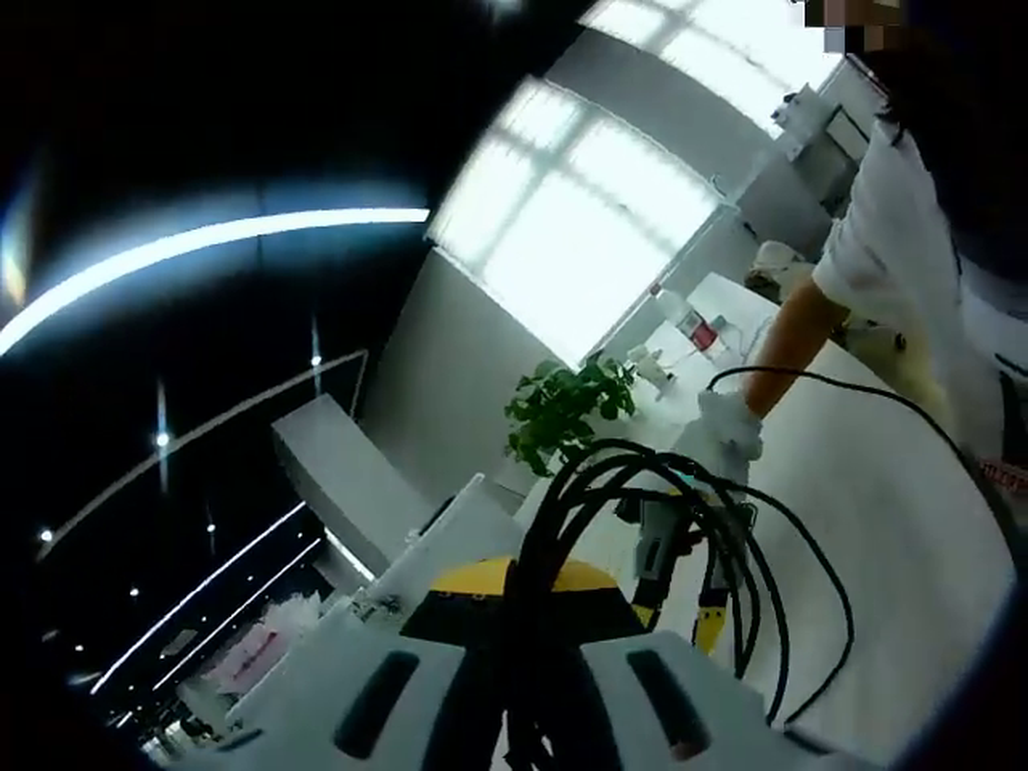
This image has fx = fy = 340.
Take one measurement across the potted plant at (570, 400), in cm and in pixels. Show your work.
Actual size ≈ 46.1 cm
Opposite edges: (507, 449), (622, 362)
Apparent size = √((622 - 507)² + (449 - 362)²) = 144 px
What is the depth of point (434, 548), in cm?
66.4
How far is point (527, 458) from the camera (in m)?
0.989
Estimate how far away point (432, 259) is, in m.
2.894
